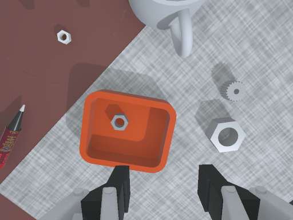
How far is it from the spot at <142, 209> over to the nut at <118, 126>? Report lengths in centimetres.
13.6 centimetres
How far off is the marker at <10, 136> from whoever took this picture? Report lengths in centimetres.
Close to 21.7 centimetres.
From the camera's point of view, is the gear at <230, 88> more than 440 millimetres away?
no
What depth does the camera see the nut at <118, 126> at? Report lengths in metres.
Its depth is about 0.221 metres.
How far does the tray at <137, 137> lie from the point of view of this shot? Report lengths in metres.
Looks like 0.231 metres.
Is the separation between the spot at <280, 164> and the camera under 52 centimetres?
yes
